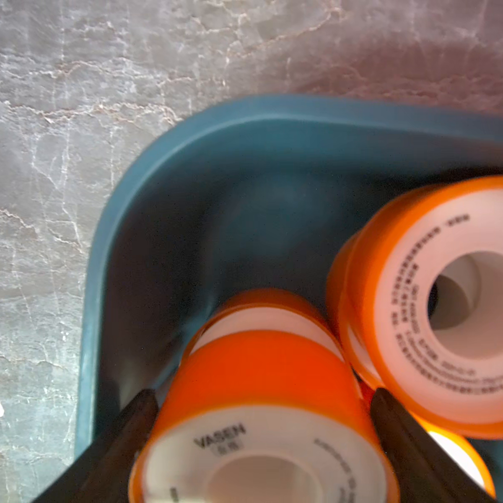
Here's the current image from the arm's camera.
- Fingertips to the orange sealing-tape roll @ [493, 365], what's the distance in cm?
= 7.3
